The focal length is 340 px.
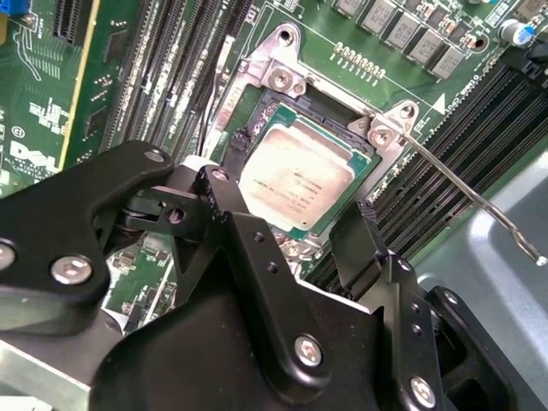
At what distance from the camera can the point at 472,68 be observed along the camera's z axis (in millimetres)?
125

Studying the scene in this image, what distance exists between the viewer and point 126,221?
0.323 ft

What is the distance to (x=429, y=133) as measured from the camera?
0.460ft

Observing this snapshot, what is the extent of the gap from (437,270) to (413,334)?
0.100 m

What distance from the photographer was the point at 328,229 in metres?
0.169

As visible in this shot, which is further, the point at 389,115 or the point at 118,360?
the point at 389,115

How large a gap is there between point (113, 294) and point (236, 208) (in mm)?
146

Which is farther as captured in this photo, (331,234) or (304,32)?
(331,234)

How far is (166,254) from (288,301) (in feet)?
0.422

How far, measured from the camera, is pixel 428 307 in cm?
9.7

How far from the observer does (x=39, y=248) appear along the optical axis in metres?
0.060

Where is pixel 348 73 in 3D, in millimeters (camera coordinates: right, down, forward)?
(29, -49, 127)

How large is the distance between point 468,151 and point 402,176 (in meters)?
0.029

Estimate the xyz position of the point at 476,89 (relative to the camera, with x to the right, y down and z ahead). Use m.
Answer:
(0.079, -0.044, 0.130)

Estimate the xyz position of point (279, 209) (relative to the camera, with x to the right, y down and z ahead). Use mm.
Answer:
(3, 3, 156)

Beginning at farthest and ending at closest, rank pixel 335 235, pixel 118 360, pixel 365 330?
pixel 335 235, pixel 365 330, pixel 118 360

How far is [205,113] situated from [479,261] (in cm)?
13.8

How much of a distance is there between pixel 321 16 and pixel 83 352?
0.390 ft

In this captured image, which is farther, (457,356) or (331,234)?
(331,234)

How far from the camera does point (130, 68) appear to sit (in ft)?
0.413

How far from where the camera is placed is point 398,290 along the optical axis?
9.8cm

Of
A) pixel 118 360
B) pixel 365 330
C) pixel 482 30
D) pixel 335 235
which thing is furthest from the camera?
pixel 335 235

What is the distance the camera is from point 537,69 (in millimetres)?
113
